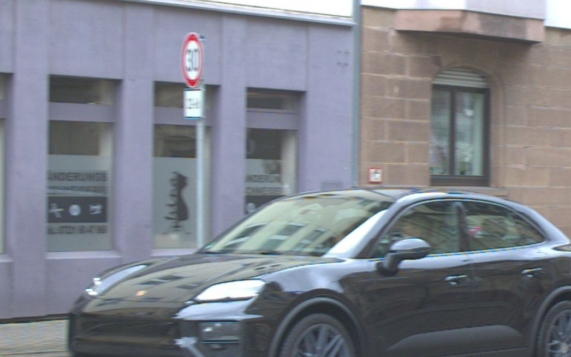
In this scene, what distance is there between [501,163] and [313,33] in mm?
4840

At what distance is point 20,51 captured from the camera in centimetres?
2078

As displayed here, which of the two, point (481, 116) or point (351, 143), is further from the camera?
point (481, 116)

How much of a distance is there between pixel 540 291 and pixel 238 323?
2.93m

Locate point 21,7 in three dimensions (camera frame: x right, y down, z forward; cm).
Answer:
(-290, -187, 2075)

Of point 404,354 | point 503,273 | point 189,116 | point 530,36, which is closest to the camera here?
point 404,354

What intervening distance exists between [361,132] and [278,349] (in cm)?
1282

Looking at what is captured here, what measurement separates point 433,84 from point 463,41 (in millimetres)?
929

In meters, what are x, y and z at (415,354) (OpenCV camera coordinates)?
(0.92, 1.23, 13.17)

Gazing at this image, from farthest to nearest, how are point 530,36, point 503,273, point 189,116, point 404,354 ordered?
point 530,36 → point 189,116 → point 503,273 → point 404,354

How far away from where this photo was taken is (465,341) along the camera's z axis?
13.5m

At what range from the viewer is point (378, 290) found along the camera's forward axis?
12.8m

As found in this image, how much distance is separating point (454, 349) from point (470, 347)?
423mm

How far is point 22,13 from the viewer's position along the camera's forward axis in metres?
20.8

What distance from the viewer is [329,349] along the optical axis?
1244 centimetres

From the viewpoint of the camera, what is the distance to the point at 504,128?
2768cm

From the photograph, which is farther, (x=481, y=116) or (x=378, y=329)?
(x=481, y=116)

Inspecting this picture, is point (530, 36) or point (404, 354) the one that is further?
point (530, 36)

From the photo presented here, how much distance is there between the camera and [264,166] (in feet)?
77.7

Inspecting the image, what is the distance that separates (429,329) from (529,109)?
15.0 metres

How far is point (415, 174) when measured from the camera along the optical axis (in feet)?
84.5

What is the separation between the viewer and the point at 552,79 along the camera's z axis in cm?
2817

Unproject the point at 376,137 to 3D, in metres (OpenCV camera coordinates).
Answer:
(1.23, -0.55, 25.24)
